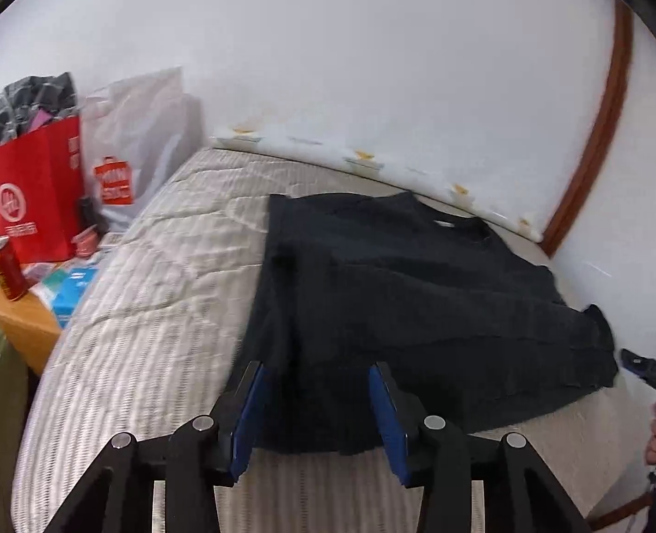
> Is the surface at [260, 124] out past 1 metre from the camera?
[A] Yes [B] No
B
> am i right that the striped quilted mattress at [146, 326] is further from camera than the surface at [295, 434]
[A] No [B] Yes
B
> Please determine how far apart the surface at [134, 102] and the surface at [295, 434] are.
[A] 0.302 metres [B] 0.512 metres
B
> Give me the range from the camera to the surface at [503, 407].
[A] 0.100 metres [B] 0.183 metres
B
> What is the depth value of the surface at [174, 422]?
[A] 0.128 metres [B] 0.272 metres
A
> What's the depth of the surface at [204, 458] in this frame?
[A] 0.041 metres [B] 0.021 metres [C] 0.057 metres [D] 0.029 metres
C
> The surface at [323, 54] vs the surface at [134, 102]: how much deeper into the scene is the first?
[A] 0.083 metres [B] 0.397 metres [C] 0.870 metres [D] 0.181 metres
A
